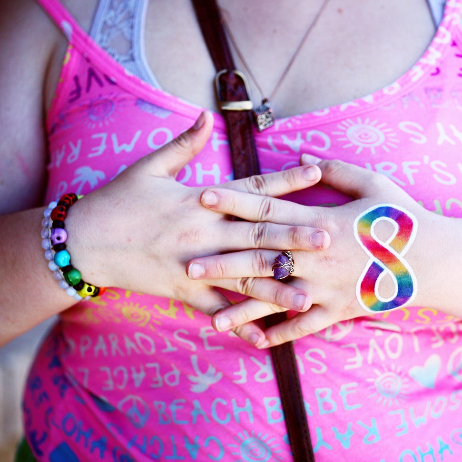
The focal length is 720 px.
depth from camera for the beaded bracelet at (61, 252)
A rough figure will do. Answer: The depth is 0.45 m.
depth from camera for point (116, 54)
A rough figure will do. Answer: The depth is 0.50 m.
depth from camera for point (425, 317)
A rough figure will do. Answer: The depth is 0.47 m.
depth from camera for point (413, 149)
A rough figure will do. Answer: The depth is 0.47 m.
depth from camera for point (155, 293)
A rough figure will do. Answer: The depth is 0.46 m.
